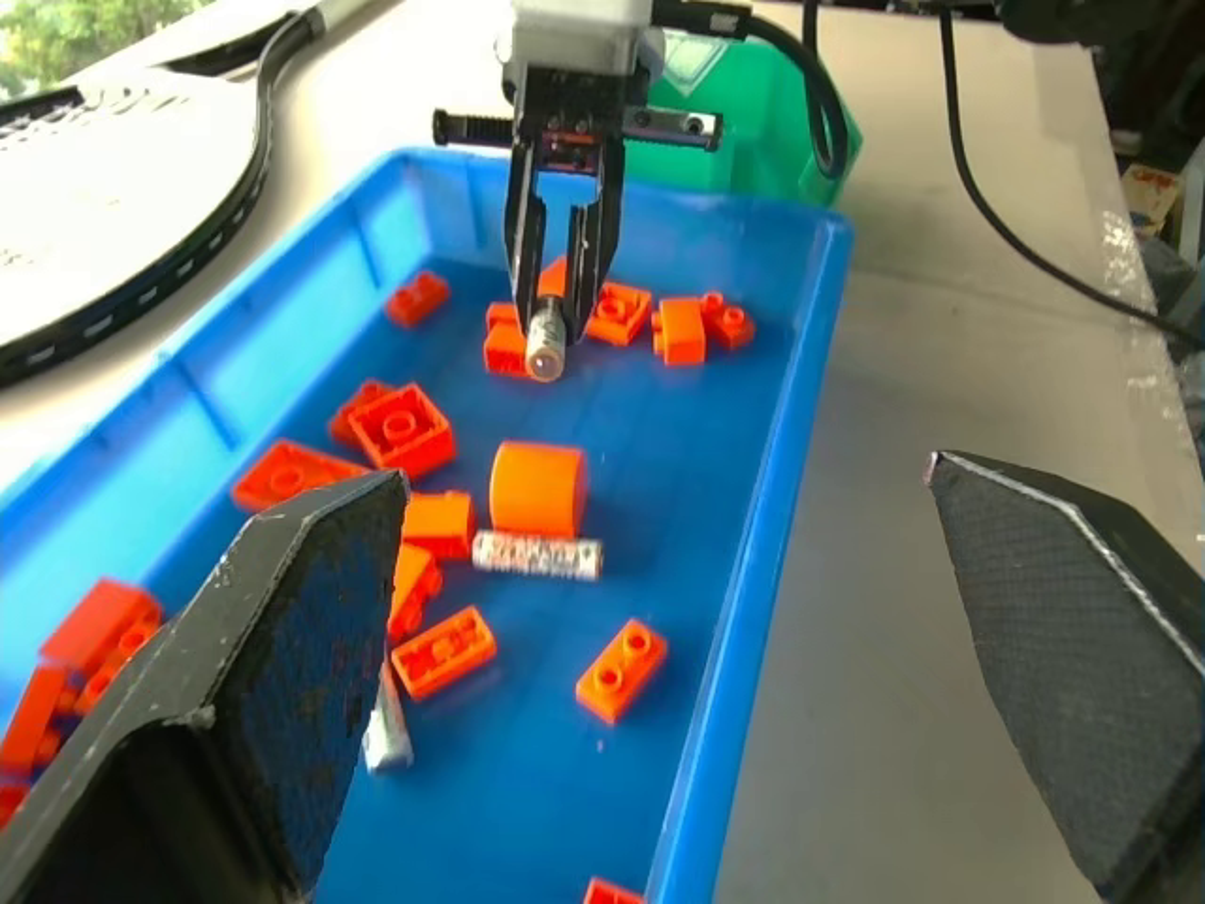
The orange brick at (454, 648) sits 9 inches from the camera.
